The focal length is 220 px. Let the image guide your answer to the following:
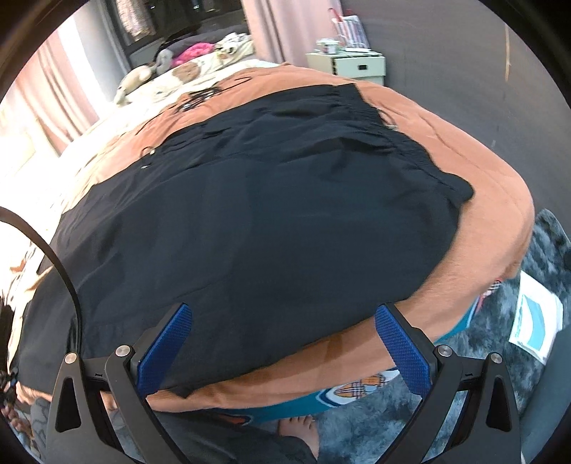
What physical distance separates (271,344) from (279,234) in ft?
0.256

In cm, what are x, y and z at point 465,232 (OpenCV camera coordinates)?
(17.0, -0.9, 16.3)

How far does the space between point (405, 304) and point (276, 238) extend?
10.8cm

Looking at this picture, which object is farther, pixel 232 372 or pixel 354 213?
pixel 354 213

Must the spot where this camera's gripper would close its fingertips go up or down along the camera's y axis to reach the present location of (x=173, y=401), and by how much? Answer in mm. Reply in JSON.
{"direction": "down", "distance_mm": 83}

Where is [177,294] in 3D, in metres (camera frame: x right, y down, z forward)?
(-0.081, 0.040, 0.156)

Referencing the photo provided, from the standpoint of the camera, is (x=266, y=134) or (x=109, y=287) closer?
(x=109, y=287)

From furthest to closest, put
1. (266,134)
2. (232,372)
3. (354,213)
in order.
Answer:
(266,134) > (354,213) > (232,372)

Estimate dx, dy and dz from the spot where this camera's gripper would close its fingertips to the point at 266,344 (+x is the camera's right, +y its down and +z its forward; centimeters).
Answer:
(-1.3, 2.6, 0.1)

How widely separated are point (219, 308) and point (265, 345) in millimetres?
40

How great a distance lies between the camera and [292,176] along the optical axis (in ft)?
0.667

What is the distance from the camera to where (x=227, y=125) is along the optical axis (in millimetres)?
332

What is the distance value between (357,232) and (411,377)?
0.371 ft

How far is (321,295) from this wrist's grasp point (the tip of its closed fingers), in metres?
0.026

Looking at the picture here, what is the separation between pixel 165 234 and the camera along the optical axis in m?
0.194

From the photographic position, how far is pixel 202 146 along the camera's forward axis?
0.301 m

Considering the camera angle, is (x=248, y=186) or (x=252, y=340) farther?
(x=248, y=186)

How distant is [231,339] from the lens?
132 mm

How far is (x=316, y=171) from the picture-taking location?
0.673ft

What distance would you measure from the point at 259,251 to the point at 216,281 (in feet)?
0.126

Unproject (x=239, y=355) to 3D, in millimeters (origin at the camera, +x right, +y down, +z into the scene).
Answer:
(-29, 70, 127)

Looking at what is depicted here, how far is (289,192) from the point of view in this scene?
19.2cm

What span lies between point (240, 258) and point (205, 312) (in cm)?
4.6

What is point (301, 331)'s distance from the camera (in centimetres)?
13.1

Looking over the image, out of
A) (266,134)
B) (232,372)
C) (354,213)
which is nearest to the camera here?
(232,372)

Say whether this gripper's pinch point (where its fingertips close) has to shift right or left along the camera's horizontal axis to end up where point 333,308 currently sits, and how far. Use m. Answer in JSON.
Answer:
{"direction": "right", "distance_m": 0.029}

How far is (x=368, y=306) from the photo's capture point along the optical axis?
0.441 ft
